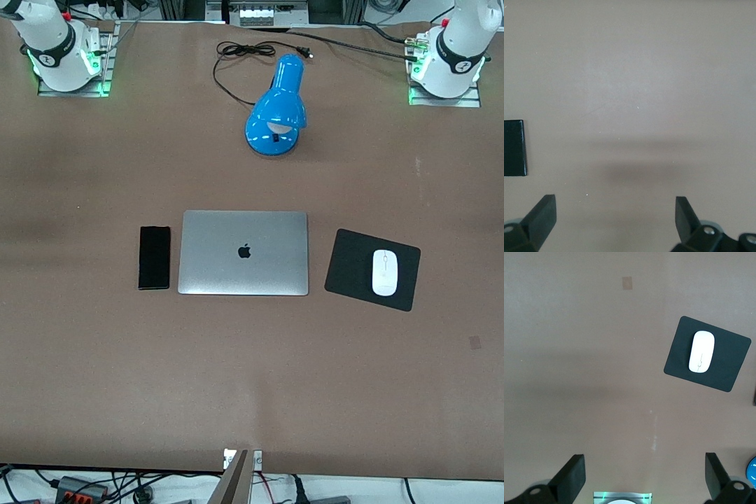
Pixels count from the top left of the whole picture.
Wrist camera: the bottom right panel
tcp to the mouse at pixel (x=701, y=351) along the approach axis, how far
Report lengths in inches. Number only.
15.1
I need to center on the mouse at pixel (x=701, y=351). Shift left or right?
right
